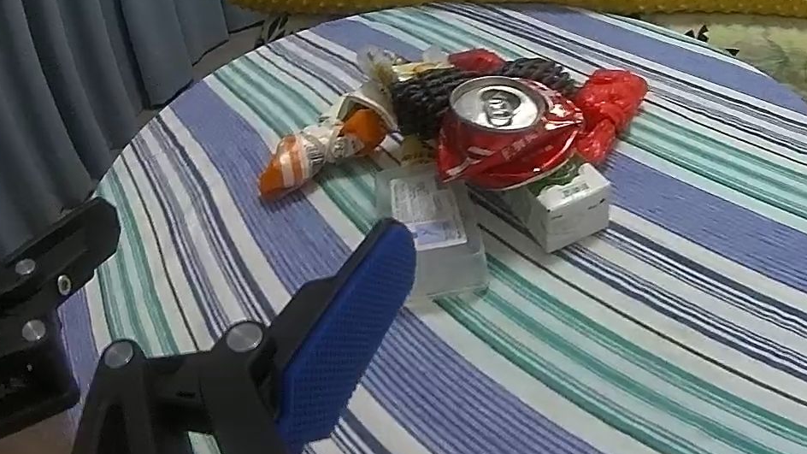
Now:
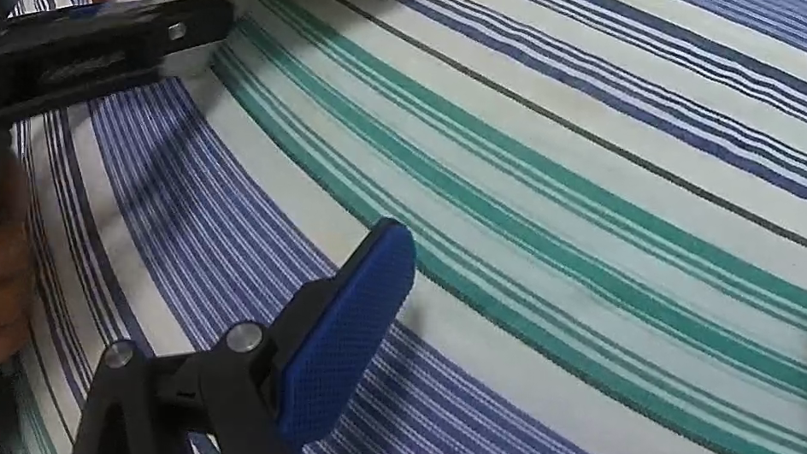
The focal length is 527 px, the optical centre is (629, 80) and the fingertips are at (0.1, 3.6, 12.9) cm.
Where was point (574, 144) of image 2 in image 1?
[686, 356]
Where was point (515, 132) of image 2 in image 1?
[653, 350]
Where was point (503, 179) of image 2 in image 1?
[650, 376]
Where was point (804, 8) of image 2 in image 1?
out of view
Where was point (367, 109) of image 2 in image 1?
[557, 332]
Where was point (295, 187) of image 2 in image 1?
[516, 378]
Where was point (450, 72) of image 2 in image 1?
[606, 310]
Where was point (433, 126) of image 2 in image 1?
[602, 345]
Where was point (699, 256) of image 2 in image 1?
[757, 414]
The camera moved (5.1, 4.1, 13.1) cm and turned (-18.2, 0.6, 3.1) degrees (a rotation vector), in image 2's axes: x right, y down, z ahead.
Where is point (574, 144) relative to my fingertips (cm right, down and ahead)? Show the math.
Match in image 1: (686, 356)
Lens distortion: too large to triangulate
Depth by eye ≈ 15.8 cm
Right of the camera = (x − centre x) × depth / focal length = (574 − 629) × 15.8 / 527 = -1.6 cm
Down from the camera = (y − centre y) × depth / focal length = (144 − 80) × 15.8 / 527 = 1.9 cm
Offset = (right, down, depth) − fingertips = (-1.6, 1.9, 15.8) − (0.1, 3.6, 12.9) = (-1.7, -1.7, 2.9) cm
If I closed now, would that point be between the fingertips? no
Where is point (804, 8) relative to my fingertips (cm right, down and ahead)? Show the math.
Match in image 1: out of view, so can't triangulate
Depth by eye ≈ 20.7 cm
Right of the camera ≈ 7.2 cm
Down from the camera ≈ -2.9 cm
Offset = (right, down, depth) − fingertips = (7.2, -2.9, 20.7) − (0.1, 3.6, 12.9) = (7.1, -6.5, 7.8) cm
If I closed now, would that point be between the fingertips? no
